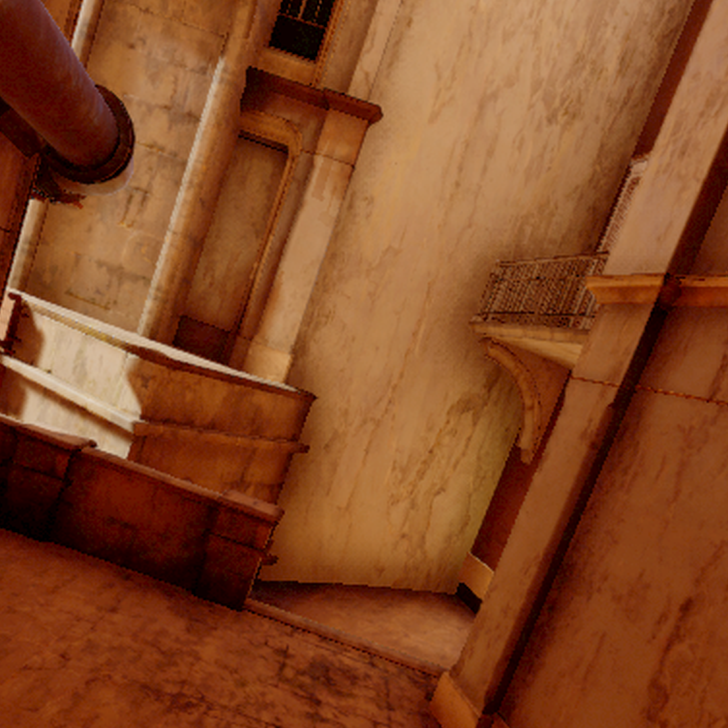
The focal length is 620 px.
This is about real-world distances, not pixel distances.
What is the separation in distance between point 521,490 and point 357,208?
5818 mm

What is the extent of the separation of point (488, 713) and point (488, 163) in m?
9.16

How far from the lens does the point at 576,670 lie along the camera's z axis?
4851 mm

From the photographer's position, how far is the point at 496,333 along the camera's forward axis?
413 inches

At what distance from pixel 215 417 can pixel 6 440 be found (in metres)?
2.91

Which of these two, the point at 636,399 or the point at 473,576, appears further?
the point at 473,576

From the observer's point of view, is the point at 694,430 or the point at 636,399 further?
the point at 636,399

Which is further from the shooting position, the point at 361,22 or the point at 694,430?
the point at 361,22

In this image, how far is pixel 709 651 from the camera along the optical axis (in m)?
3.99

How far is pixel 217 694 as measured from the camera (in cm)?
493

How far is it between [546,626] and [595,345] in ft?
8.58

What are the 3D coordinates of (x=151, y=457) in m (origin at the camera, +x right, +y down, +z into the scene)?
(-2.89, 1.30, 8.21)

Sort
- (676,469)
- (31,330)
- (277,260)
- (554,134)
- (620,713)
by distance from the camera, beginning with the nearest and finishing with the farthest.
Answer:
1. (620,713)
2. (676,469)
3. (31,330)
4. (277,260)
5. (554,134)

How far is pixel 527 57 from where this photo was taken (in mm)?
11671

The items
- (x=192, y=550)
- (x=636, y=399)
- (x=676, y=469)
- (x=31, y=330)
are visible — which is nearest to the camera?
(x=676, y=469)

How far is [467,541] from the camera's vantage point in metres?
12.1

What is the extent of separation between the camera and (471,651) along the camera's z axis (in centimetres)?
582

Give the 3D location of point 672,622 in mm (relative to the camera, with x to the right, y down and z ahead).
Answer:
(2223, 1873, 4302)

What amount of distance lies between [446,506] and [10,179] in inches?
350

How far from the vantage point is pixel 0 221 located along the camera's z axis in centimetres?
598

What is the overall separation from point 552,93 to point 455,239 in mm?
2959

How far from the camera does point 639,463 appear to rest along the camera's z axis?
5.14m

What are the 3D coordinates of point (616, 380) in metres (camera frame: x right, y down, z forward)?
(2.19, 0.18, 5.52)
